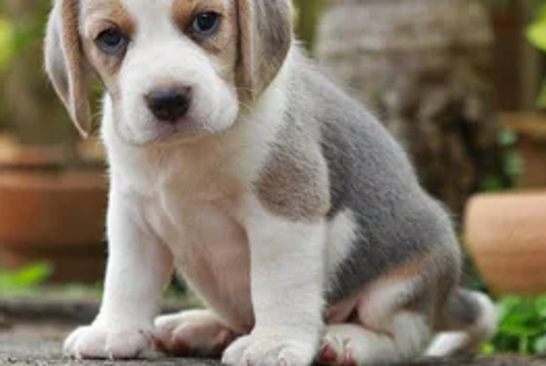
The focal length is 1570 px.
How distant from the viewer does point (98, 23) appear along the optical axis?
12.1ft

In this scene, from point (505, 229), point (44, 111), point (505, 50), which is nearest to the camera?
point (505, 229)

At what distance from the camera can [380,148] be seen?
4.20 meters

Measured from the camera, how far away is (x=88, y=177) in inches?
263

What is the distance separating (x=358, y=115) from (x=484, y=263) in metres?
1.00

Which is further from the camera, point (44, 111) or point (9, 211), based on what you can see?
point (44, 111)

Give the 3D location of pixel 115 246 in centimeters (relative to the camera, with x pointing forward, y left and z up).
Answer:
(403, 40, -16)

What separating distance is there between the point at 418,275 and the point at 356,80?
1603mm

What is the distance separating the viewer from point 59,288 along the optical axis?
6.72 meters

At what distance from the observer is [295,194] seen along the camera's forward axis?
12.6 ft

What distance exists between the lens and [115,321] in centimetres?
398

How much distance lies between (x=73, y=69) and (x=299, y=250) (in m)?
0.72

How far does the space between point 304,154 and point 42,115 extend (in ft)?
13.3

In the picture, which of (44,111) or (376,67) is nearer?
(376,67)

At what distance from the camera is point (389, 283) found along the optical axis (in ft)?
13.3

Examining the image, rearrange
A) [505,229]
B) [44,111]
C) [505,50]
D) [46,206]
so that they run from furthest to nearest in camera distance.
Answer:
[505,50] > [44,111] > [46,206] > [505,229]

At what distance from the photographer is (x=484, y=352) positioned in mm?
5009

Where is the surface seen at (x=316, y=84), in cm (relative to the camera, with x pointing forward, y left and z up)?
(420, -12, 26)

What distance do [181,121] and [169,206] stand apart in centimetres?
36

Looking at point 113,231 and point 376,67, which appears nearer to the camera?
point 113,231

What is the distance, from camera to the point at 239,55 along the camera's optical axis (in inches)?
149

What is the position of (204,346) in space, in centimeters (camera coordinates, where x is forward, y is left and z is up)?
(424, 18, -44)

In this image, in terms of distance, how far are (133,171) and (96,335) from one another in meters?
0.43
